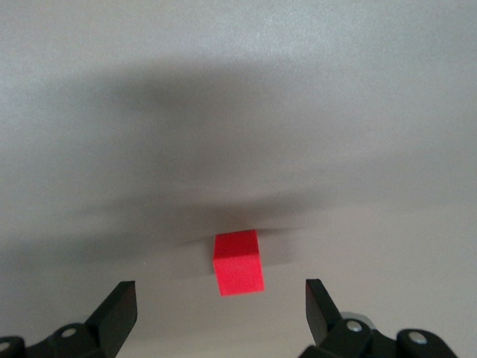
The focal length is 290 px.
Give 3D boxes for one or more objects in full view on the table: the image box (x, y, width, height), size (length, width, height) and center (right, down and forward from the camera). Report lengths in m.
- red cube: [213, 230, 52, 66], [0.037, 0.034, 0.033], [0.000, 0.065, 0.231] m

